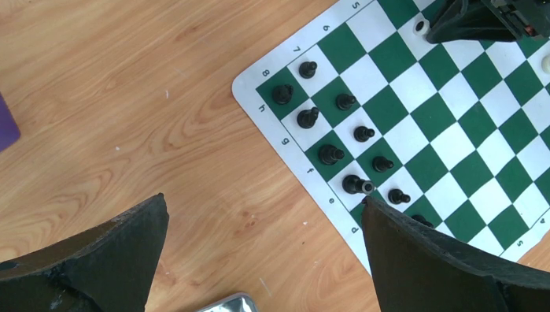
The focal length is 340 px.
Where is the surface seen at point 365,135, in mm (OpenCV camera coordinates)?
(85, -20, 324)

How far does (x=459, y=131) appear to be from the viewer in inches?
14.04

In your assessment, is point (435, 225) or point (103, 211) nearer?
point (103, 211)

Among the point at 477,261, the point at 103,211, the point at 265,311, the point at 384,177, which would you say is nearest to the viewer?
the point at 477,261

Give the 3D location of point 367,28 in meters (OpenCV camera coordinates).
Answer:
(0.091, -0.125, 0.337)

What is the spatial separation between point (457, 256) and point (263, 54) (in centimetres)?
26.8

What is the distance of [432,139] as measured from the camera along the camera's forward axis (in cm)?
35.1

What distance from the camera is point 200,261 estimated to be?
308 millimetres

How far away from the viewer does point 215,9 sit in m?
0.311

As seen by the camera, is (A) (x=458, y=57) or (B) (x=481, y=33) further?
(A) (x=458, y=57)

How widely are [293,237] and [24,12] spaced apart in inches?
12.01

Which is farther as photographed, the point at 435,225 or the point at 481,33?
the point at 435,225

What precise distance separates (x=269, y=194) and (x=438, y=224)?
0.593 ft

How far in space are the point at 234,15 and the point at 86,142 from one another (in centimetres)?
17.3

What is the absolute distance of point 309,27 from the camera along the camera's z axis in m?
0.326

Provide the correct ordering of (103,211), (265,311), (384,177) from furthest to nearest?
1. (384,177)
2. (265,311)
3. (103,211)

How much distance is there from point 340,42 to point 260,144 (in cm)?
12.6

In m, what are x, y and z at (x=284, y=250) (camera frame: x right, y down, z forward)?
(0.009, 0.090, 0.323)

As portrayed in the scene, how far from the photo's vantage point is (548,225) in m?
0.378

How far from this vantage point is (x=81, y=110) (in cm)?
28.9

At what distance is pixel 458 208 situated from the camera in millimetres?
357

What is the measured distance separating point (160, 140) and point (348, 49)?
0.198 metres

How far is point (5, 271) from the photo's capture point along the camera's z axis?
0.223ft
